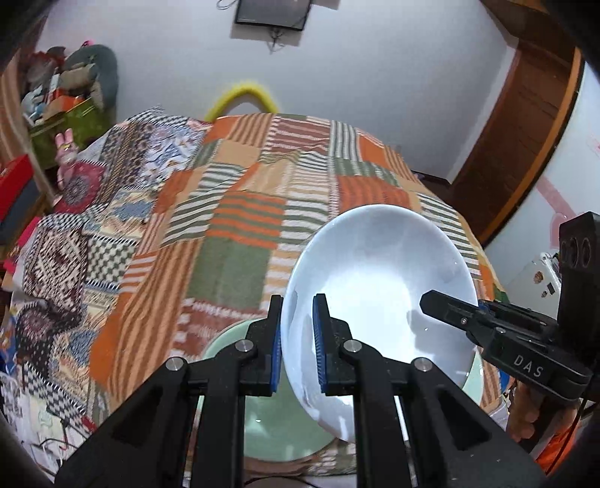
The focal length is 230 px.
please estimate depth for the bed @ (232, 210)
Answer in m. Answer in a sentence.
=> The depth is 0.366 metres.
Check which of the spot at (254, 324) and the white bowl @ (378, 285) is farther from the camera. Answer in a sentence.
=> My answer is the white bowl @ (378, 285).
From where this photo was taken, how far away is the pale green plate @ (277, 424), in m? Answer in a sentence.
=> I'd estimate 0.187 metres.
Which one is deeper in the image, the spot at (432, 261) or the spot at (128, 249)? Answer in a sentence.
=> The spot at (128, 249) is the more distant one.
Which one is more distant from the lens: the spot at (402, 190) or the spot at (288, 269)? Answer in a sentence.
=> The spot at (402, 190), it's more distant.
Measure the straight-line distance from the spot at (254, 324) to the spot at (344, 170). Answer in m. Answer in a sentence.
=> The distance is about 0.561 metres.
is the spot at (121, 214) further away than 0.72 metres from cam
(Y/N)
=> N
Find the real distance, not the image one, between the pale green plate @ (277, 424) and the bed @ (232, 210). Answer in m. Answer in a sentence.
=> I'd say 0.315 metres.
